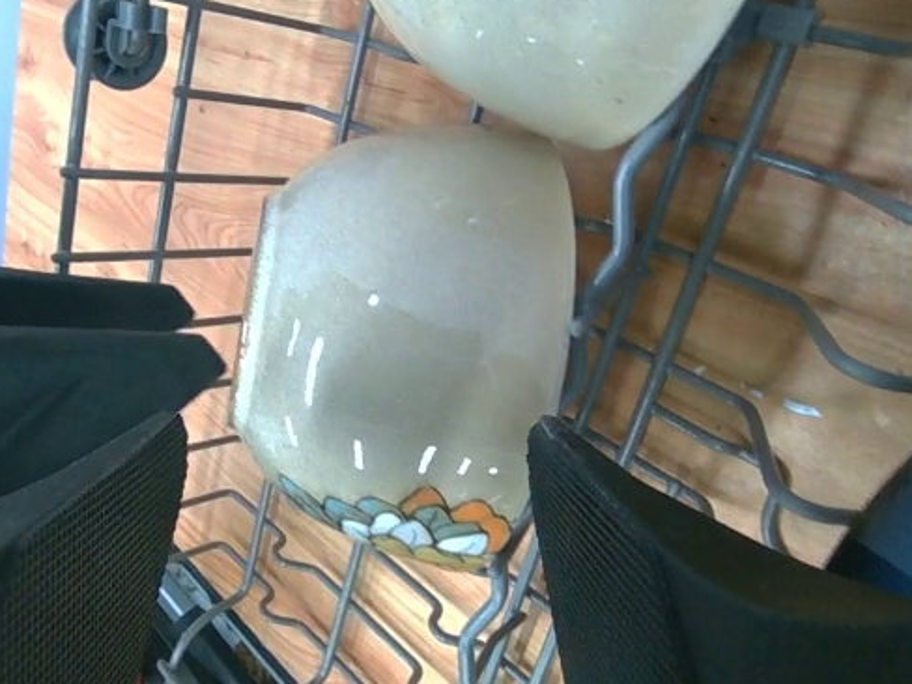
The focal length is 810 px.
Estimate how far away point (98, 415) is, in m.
0.197
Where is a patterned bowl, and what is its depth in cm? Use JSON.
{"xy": [413, 275], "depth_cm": 15.9}
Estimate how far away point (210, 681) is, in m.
0.395
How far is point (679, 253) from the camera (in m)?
0.208
